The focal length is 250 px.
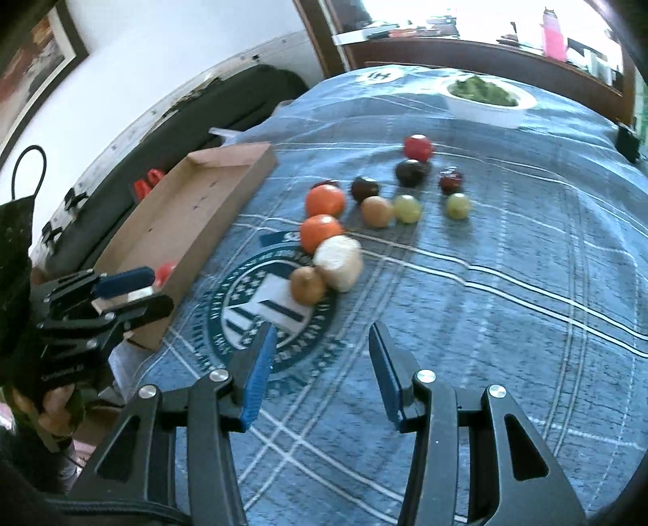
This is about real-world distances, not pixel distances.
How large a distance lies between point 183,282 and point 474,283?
0.259m

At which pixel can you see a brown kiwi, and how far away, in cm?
(308, 285), 16.9 cm

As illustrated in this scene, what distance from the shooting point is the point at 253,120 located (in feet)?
3.469

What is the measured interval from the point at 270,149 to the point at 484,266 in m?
0.291

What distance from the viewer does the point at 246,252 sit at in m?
0.241

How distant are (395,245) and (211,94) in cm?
129.7

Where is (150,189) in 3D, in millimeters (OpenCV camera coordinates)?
(-750, -344, 880)

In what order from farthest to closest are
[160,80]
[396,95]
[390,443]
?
[160,80] > [396,95] > [390,443]

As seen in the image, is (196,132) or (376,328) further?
(196,132)

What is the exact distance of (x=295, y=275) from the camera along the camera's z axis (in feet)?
0.576

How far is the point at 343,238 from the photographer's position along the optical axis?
17.8 centimetres

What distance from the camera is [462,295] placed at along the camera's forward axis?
147 millimetres

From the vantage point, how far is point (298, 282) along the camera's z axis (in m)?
0.173

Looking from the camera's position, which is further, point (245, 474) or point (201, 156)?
point (201, 156)

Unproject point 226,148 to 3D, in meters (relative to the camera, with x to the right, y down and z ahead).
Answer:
(-0.150, -0.190, 0.348)

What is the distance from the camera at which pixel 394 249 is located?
188 mm

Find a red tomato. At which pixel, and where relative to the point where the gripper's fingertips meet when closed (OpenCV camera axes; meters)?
(165, 270), offset (-0.161, -0.033, 0.093)

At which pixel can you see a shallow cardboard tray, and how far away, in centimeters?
(195, 211), 31.8 centimeters

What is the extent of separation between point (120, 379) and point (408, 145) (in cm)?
41.1

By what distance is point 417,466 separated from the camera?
44 millimetres
